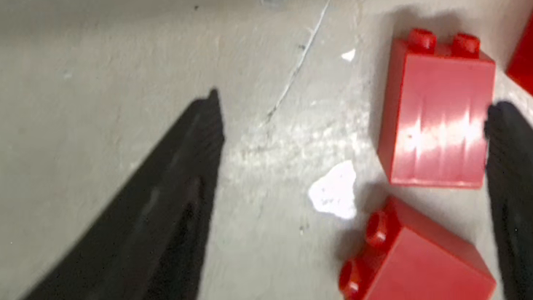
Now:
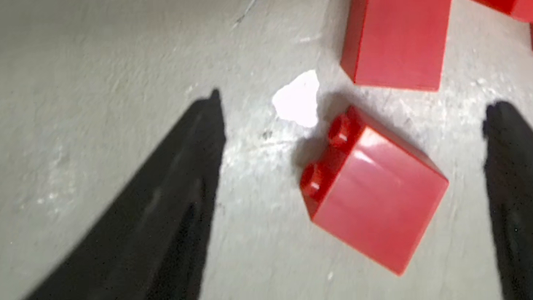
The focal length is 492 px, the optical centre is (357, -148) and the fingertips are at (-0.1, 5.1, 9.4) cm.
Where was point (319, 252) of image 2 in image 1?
out of view
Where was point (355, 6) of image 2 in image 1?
[390, 96]
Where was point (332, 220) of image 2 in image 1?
out of view
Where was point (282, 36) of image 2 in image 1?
[316, 127]
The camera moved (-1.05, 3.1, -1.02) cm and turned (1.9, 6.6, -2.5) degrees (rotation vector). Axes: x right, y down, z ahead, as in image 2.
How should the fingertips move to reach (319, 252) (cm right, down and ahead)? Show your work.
Same point in image 1: out of view, so can't triangulate
Estimated depth ~ 16.8 cm
Right of the camera ~ -1.3 cm
Down from the camera ~ 12.8 cm
Offset = (right, down, depth) - fingertips = (-1.3, 12.8, 16.8) - (-0.1, 5.1, 9.4) = (-1.2, 7.7, 7.4) cm
If I closed now, would that point be between the fingertips? no
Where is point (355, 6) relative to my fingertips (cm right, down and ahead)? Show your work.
Same point in image 1: (390, 96)
Lens distortion: small
Without the rotation = (390, 96) rotated by (-1.9, -6.6, 2.5) degrees = (322, 117)
Shift in y = 117 - 6 = 111 px
Pixels from centre = 117 - (-148) = 265 px
Depth = (focal length * move down - pixels from centre * move ahead) / shift = (492 * 3.1 - 265 * (-1.02)) / 111 = (1525.2 - (-270.3)) / 111 = 1795.5 / 111 = 16.2 cm
Right of the camera ~ -0.1 cm
Down from the camera ~ 4.8 cm
Offset = (right, down, depth) - fingertips = (-0.1, 4.8, 16.2) - (-0.1, 5.1, 9.4) = (0.0, -0.3, 6.8) cm
If I closed now, would that point be between the fingertips? no
